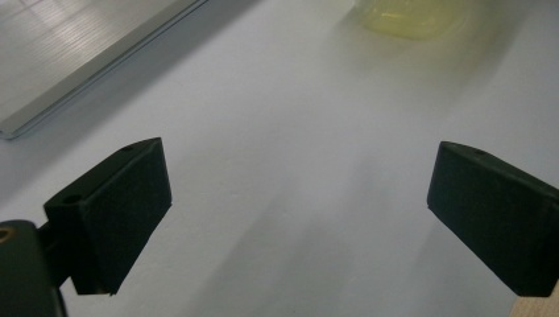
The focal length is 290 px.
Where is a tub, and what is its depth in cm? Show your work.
Pixel: (411, 16)
Edge pixels: (360, 20), (462, 20)
Size in the image = 462 - 360 = 102 px
True size ≈ 7.1 cm
Distance = focal length × true size / size in the image = 290 × 7.1 / 102 = 20.2 cm
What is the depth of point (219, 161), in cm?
16.1
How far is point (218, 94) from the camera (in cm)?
18.8
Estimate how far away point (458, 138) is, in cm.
15.3
